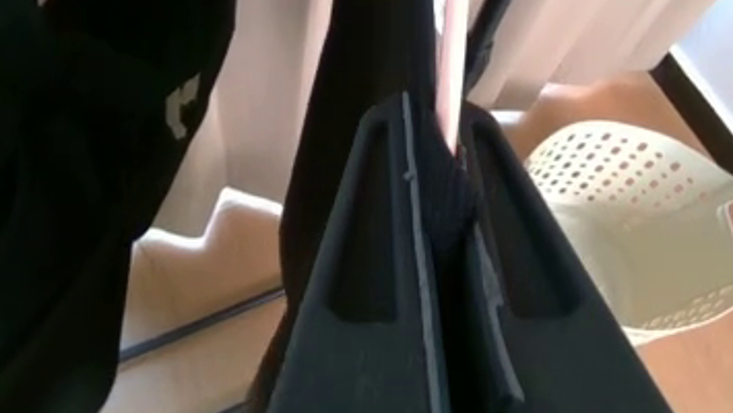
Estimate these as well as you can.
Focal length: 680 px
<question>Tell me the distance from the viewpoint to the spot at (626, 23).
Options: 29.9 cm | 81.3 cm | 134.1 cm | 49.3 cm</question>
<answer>134.1 cm</answer>
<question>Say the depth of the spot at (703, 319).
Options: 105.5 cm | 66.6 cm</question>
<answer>105.5 cm</answer>
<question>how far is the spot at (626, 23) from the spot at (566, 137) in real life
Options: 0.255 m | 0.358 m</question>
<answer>0.358 m</answer>
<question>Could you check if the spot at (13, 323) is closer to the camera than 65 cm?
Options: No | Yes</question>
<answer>Yes</answer>
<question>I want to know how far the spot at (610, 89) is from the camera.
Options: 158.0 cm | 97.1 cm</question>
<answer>158.0 cm</answer>
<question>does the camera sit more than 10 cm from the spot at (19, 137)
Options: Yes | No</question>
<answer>Yes</answer>
